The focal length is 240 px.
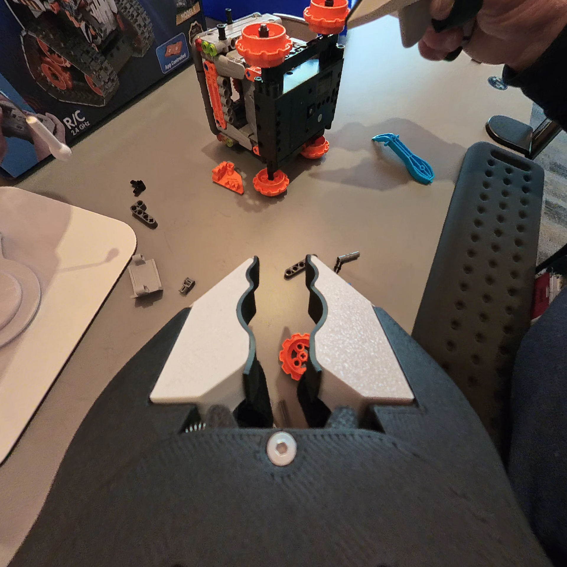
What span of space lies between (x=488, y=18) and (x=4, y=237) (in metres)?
0.487

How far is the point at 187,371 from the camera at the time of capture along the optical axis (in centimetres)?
6.9

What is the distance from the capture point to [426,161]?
1.056 feet

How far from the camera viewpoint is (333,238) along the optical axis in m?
0.264

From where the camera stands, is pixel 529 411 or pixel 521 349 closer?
pixel 529 411

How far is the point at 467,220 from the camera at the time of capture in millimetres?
267

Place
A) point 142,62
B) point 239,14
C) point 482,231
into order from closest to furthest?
point 482,231, point 142,62, point 239,14

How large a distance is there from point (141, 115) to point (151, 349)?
13.79 inches

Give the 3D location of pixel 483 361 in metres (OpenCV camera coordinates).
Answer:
(0.177, 0.069, 0.211)

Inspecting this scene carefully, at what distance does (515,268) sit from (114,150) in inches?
18.18

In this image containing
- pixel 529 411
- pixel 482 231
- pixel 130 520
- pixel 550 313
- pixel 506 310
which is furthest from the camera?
pixel 482 231

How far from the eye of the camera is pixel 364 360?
0.238 feet

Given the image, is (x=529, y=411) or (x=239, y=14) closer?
(x=529, y=411)

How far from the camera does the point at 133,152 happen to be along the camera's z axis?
0.913 ft

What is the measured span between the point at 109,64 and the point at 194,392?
0.375m

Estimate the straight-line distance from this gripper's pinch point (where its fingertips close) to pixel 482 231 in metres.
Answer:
0.250

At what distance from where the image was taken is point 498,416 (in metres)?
0.195

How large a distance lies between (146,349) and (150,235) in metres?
0.204

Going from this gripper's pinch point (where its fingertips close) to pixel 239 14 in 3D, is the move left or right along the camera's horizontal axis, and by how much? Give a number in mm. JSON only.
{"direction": "left", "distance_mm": 69}

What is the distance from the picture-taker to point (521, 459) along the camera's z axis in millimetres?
178

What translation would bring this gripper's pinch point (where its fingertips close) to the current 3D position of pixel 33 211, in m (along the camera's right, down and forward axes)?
(-0.247, -0.056, 0.084)

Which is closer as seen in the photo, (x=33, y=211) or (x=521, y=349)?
(x=521, y=349)

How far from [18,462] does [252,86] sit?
35.0 centimetres

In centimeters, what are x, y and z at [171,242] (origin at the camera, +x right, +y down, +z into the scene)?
(-11.5, -4.2, 24.3)

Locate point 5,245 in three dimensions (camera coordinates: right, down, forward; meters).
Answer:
(-0.258, -0.035, 0.221)

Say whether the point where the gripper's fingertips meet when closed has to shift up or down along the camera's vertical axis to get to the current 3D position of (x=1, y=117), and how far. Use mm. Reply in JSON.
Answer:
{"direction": "up", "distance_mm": 135}

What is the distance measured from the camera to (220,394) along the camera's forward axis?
0.065 meters
